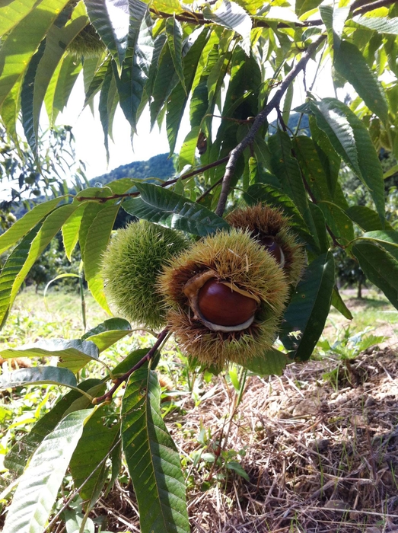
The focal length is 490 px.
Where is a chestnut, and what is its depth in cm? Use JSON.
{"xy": [220, 303], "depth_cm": 27.8}
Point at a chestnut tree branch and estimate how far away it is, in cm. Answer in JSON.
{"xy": [261, 122], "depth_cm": 36.4}
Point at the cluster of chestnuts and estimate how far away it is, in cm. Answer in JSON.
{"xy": [208, 283], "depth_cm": 28.4}
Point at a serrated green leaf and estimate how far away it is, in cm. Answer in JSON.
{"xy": [52, 61], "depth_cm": 33.0}
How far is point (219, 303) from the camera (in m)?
0.278
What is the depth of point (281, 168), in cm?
40.4
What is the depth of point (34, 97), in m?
0.327
